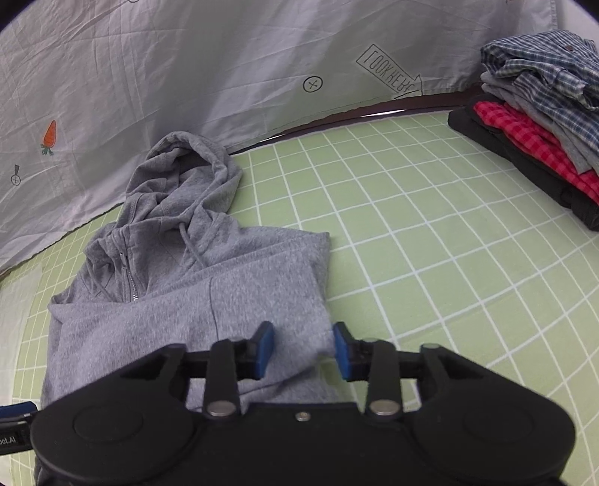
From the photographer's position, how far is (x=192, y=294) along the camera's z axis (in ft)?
0.629

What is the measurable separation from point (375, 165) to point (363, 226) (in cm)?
10.7

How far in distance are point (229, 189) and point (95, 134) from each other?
0.891ft

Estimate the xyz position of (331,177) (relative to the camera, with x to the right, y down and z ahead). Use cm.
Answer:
(3.0, -9.5, 31.4)

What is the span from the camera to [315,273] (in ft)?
0.657

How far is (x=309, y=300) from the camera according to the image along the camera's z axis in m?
0.164

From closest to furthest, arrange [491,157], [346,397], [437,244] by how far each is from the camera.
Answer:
[346,397]
[437,244]
[491,157]

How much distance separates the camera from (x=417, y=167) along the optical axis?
0.301 metres

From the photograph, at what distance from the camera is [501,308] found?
0.176 metres

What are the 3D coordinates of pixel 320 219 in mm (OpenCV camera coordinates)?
(14, -39, 271)

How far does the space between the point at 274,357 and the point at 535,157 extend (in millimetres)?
328

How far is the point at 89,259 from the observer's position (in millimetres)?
250

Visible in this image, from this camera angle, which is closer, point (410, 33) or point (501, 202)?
point (501, 202)

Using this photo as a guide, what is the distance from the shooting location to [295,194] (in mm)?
306

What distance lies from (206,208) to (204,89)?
20.0 cm

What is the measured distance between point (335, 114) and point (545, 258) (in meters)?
0.345

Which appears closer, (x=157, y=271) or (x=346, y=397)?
(x=346, y=397)

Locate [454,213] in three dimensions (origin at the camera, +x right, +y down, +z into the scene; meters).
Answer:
(0.147, -0.045, 0.246)

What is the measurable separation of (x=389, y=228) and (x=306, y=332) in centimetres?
14.4

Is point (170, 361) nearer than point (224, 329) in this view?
Yes

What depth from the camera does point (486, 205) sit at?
245mm

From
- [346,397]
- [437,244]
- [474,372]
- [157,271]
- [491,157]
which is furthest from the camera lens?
[491,157]

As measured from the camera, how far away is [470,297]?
18.9cm
